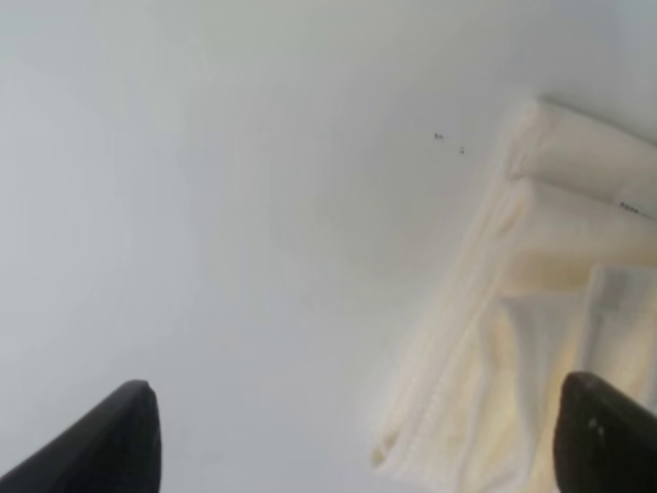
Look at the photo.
Operator: Please estimate how far pixel (434,165) lies from the cream towel at (534,340). [millimeters]
Robot: 66
Operator: Depth to the cream towel at (534,340), please. [millimeters]
Robot: 205
Operator: What is the distance between the camera and pixel (255,250) (millimeters)?
Robot: 198
Operator: How far from the camera would you say pixel (174,465) is (millimeters)?
Robot: 219
